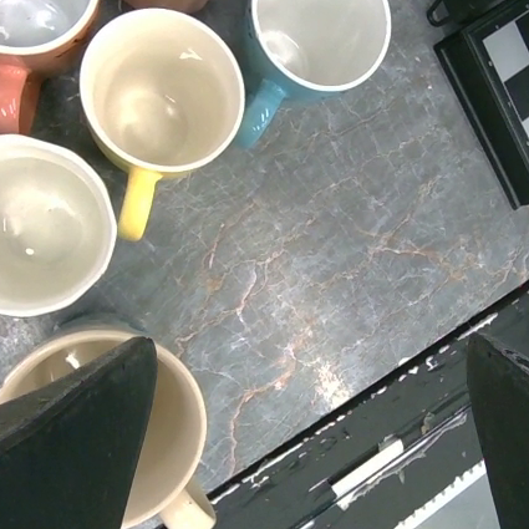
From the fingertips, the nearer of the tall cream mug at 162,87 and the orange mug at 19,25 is the tall cream mug.
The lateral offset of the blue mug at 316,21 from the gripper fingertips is 0.4 centimeters right.
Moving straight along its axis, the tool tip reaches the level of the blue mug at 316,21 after 27.1 centimeters.
